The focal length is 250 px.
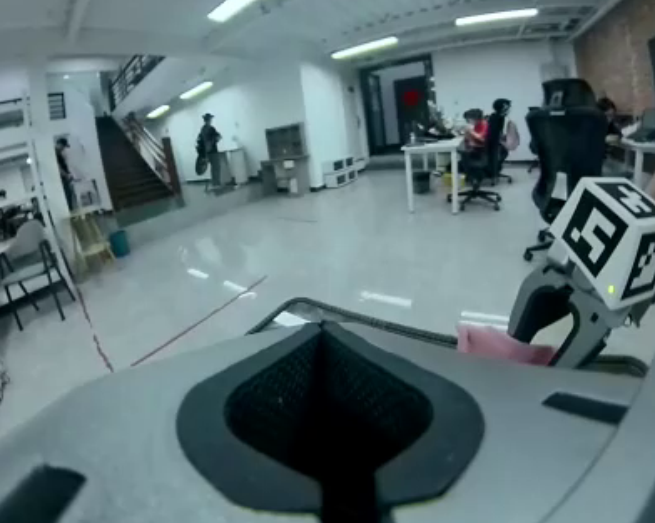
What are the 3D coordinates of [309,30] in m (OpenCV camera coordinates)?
(-0.245, -3.610, 2.938)

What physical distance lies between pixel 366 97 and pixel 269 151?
2894 millimetres

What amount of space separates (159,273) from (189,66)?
3911 mm

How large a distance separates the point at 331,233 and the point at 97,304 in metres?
2.197

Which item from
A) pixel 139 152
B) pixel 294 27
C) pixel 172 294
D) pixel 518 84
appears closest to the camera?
pixel 172 294

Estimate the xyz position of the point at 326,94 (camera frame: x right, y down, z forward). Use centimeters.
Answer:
(1.3, -308.2, 402.2)

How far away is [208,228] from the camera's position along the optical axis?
3.184 metres

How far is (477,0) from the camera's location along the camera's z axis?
2.110 m

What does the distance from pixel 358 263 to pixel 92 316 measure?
2.078 meters

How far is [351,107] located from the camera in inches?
194.23

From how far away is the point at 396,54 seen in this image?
3950mm

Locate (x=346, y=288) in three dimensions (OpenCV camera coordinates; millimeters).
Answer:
(125, 176, 1686)

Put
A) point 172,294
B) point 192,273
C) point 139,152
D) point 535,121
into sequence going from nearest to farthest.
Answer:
point 535,121 < point 172,294 < point 192,273 < point 139,152

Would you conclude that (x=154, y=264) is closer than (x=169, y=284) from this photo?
No

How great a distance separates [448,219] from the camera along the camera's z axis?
241.7 centimetres

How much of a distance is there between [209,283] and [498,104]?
3127 mm

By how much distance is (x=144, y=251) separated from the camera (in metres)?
2.629

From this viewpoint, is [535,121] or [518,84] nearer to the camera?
[535,121]

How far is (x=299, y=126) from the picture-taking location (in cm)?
377.2

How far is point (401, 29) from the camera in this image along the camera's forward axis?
281.8 centimetres

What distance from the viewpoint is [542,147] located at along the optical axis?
118.5 centimetres

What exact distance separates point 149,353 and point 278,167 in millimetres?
3715

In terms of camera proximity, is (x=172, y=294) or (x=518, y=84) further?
(x=518, y=84)
